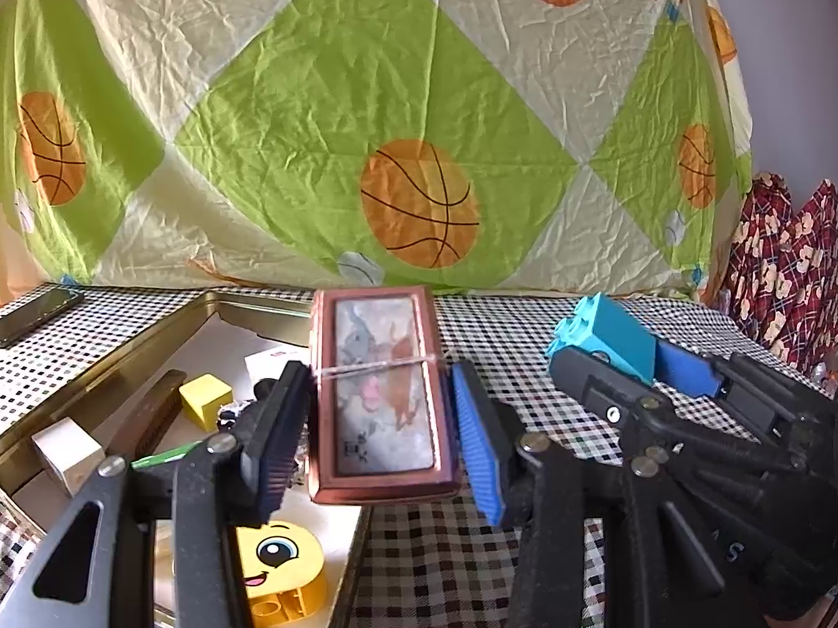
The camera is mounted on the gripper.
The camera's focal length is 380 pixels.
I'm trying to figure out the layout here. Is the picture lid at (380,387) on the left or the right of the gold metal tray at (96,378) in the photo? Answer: Right.
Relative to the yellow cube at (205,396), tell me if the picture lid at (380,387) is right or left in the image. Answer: Right.
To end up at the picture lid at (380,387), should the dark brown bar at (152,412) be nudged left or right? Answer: Right.
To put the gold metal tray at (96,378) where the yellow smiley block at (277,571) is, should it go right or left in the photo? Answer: Right.
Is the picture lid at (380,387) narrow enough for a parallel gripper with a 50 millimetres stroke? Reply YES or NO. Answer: YES.
